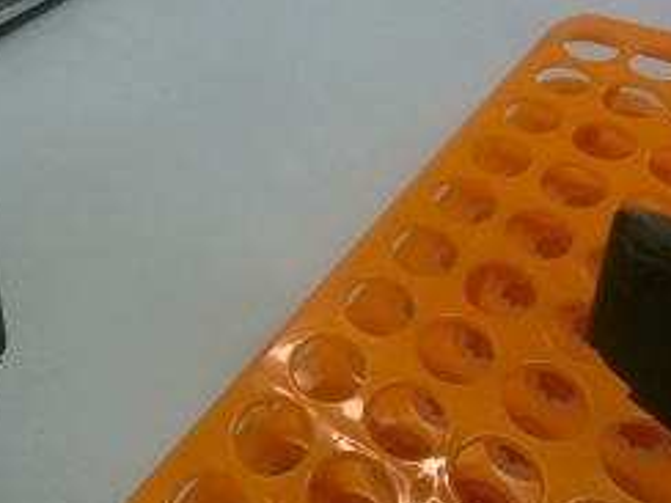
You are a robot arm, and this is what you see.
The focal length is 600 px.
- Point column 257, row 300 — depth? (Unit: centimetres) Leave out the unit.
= 22.2
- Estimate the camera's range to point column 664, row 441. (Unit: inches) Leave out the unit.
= 5.6
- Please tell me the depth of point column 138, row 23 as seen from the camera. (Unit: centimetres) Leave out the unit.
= 34.8
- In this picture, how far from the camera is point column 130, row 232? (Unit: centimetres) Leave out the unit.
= 24.6
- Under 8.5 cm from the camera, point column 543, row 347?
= No.
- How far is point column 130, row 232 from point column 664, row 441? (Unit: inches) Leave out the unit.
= 7.7
